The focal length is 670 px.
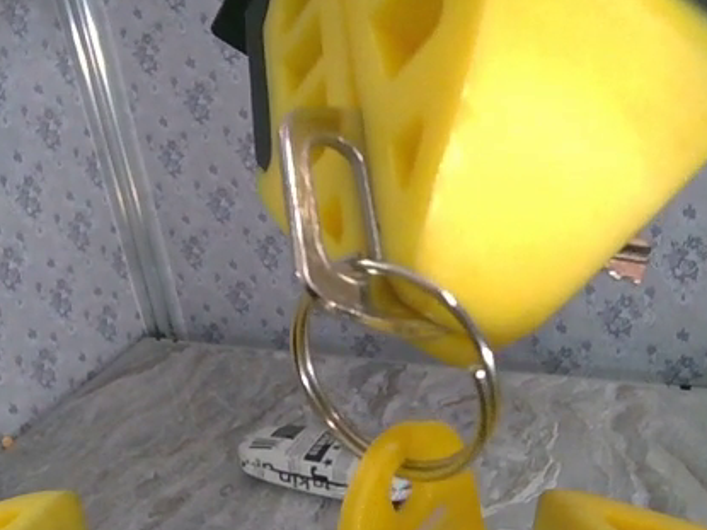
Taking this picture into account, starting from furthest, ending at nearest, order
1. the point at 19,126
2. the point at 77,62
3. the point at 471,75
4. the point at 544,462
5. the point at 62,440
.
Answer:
the point at 77,62
the point at 19,126
the point at 62,440
the point at 544,462
the point at 471,75

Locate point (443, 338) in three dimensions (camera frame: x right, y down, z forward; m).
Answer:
(0.008, 0.007, 0.064)

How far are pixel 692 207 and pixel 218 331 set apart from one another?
0.599 m

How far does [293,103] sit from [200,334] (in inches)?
35.26

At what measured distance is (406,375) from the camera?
2.348 feet

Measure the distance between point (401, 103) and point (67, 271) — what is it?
32.11 inches

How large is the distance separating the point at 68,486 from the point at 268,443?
0.673 ft

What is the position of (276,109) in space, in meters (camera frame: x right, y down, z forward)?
(-0.010, -0.021, 0.090)

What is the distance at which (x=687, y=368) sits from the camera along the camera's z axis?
2.336ft

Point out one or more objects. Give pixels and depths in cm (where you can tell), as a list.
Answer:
- oblong metal clip (298, 208): 6.6 cm
- round keyring (307, 379)

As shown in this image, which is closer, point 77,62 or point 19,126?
point 19,126

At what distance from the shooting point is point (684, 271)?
0.677m

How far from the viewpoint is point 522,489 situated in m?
0.540

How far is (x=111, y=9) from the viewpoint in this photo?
0.789 m

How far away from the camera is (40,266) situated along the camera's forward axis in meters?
0.758

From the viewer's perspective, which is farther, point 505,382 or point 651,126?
point 505,382

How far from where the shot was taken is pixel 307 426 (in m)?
0.599

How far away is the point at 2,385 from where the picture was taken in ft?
2.326
